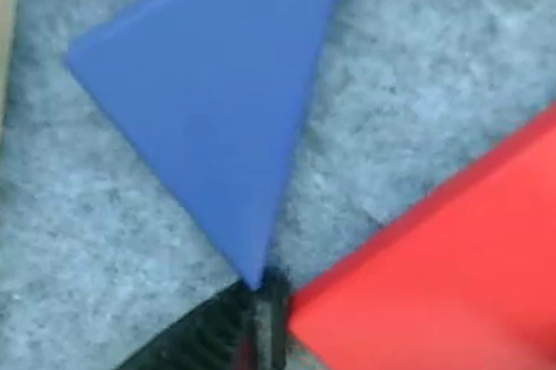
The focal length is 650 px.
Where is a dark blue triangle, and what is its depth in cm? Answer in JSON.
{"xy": [213, 72], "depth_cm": 9.1}
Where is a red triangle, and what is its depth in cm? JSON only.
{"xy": [483, 263], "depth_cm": 10.2}
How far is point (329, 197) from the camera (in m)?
0.11
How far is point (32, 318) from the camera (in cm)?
12.1
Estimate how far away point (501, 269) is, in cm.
10.2
